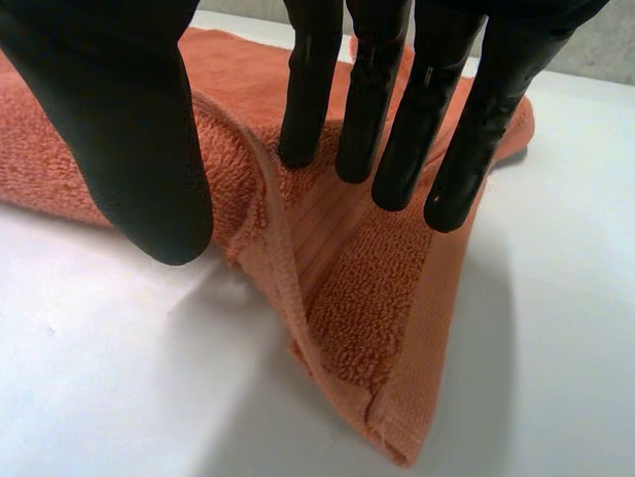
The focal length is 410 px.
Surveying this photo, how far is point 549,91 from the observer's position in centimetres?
48.3

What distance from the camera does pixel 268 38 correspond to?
0.573 meters

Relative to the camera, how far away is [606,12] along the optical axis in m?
0.531

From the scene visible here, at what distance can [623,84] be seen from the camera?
54.8 cm

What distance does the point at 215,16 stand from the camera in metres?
0.666

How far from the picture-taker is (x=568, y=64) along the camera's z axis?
0.573 meters
